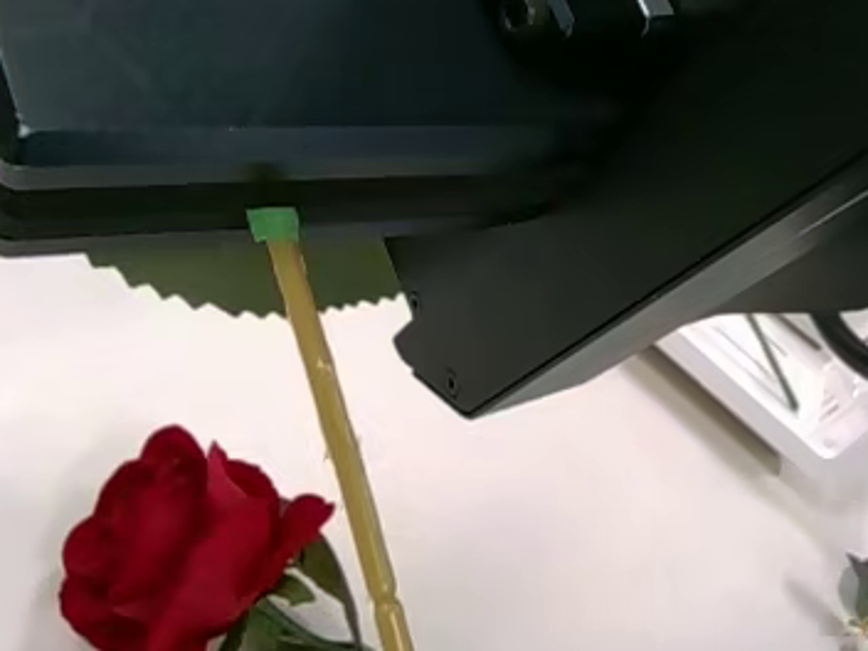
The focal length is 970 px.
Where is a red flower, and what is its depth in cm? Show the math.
Pixel: (171, 551)
Endpoints: (95, 644), (250, 465)
Size in the image = sqrt((250 - 95)^2 + (644 - 465)^2) = 237 px
Real size: about 8.1 cm
Distance from the camera = focal length * real size / size in the image = 970 * 8.1 / 237 = 33.2 cm
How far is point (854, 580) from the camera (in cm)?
67.7
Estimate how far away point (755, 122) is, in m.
0.10
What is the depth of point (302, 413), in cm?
48.2
